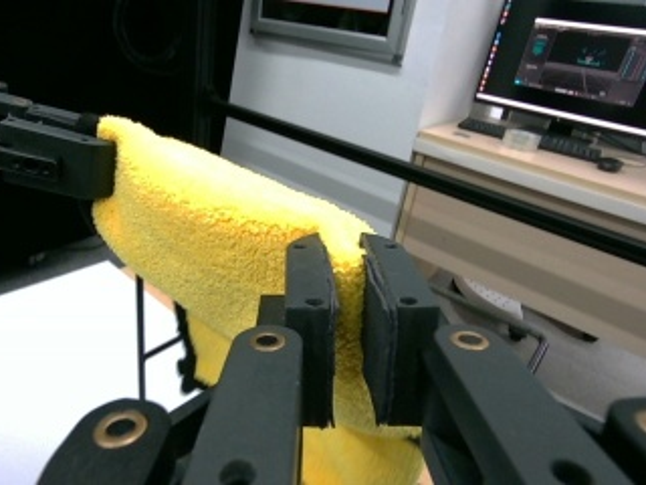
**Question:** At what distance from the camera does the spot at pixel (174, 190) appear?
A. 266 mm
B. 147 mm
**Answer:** B

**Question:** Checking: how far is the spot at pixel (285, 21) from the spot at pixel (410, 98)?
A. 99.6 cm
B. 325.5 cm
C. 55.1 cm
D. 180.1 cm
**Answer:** C

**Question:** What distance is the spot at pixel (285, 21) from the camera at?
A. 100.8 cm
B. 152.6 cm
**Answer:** B

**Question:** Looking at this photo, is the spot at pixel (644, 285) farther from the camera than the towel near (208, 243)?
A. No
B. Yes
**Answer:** B

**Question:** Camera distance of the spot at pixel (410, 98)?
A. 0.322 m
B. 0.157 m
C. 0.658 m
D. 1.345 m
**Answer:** D

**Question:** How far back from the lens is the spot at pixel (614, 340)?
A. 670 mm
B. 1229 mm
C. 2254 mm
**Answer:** B

